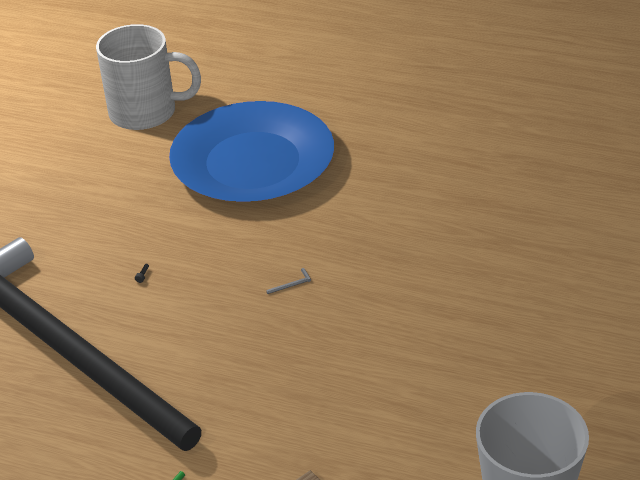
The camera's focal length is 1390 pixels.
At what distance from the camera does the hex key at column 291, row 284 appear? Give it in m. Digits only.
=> 1.36
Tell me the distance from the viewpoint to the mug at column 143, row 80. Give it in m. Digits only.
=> 1.53
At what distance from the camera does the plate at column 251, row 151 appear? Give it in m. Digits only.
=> 1.53
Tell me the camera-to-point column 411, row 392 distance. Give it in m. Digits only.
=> 1.25
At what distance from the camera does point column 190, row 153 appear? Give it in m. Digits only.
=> 1.52
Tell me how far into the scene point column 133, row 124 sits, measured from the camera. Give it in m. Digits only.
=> 1.57
